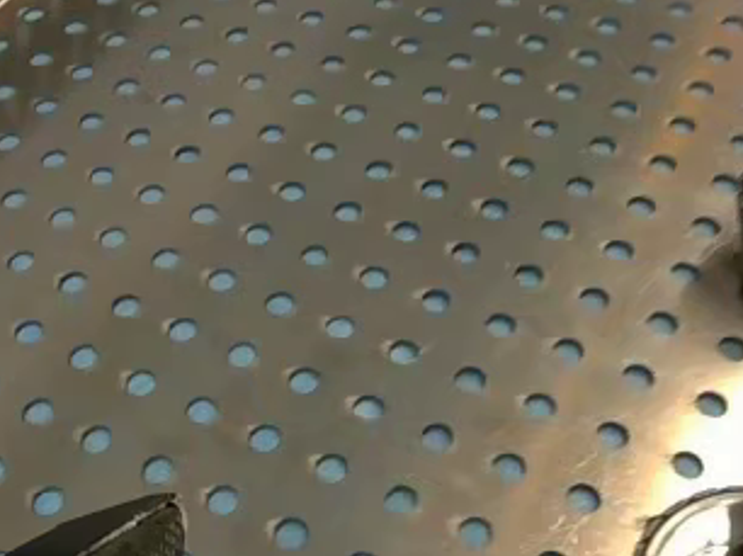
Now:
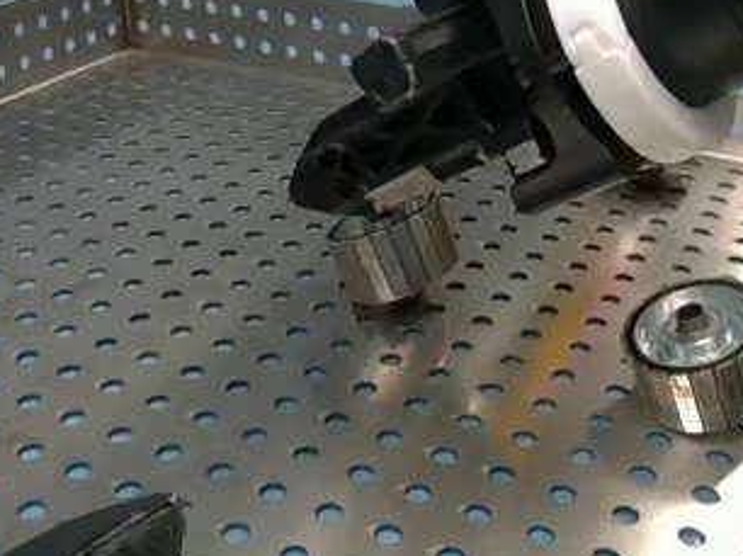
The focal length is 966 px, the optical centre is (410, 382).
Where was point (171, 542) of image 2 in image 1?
on the gripper
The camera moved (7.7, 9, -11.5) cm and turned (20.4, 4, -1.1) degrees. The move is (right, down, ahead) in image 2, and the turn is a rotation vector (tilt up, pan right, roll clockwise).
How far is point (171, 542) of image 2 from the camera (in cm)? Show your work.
Match in image 1: it moves with the camera, so can't triangulate
Depth ≈ 10.2 cm
